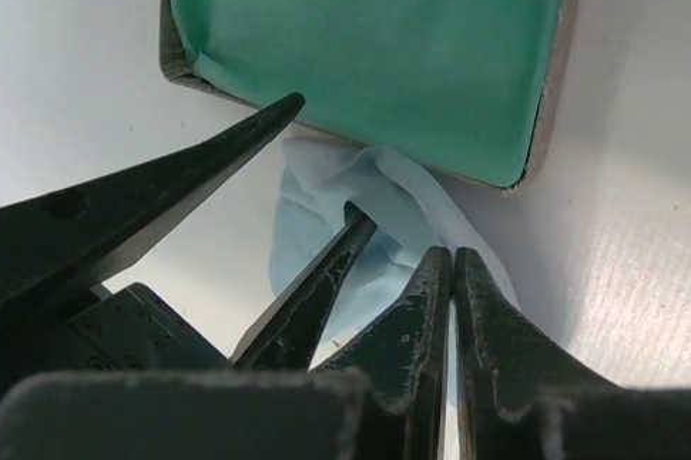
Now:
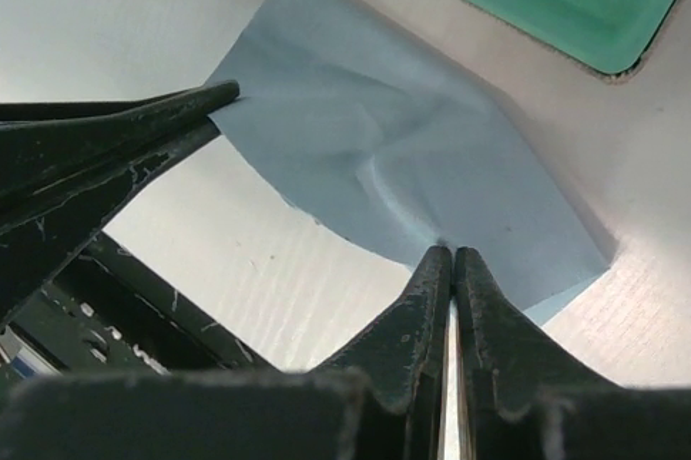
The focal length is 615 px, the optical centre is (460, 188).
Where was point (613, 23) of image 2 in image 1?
[508, 141]
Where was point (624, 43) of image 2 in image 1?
[516, 158]
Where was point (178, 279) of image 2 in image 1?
hidden
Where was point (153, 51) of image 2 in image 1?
[193, 230]
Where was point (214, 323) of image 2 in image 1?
hidden
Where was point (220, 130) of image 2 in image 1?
moved
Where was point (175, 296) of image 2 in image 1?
hidden
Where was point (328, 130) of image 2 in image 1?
hidden
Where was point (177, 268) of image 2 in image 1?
hidden
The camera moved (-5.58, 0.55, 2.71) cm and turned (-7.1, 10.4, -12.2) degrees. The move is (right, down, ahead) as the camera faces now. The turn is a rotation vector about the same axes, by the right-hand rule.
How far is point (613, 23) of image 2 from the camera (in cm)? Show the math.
Same point in image 1: (508, 141)
Lens distortion: small
With the camera's turn undone = (508, 141) rotated by (7.1, -10.4, 12.2) degrees = (414, 63)
Disparity in x = 414 - 613 = -199 px
Pixels from centre = 414 - 460 = -46 px
Depth = (focal length * move right - pixels from centre * move ahead) / disparity = (615 * (-5.58) - (-46) * 2.71) / (-199) = (-3431.7 - (-124.66)) / (-199) = -3307.04 / (-199) = 16.6 cm
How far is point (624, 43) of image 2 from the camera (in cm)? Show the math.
Same point in image 1: (516, 158)
Lens distortion: small
With the camera's turn undone = (516, 158) rotated by (7.1, -10.4, 12.2) degrees = (418, 82)
Disparity in x = 418 - 624 = -206 px
Pixels from centre = 418 - 460 = -42 px
Depth = (focal length * move right - pixels from centre * move ahead) / disparity = (615 * (-5.58) - (-42) * 2.71) / (-206) = (-3431.7 - (-113.82)) / (-206) = -3317.88 / (-206) = 16.1 cm
